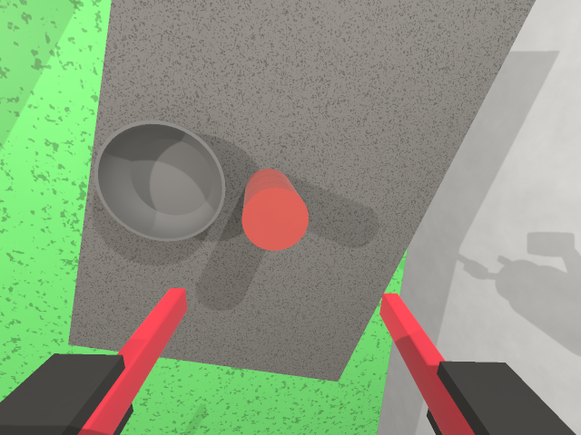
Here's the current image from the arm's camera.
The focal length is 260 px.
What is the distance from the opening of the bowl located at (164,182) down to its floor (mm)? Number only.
28
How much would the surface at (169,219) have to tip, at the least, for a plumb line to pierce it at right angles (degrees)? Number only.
46
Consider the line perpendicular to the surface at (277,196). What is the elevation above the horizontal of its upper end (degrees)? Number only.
90
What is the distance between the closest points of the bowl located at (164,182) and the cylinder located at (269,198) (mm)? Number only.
17
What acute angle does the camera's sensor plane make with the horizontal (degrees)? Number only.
21
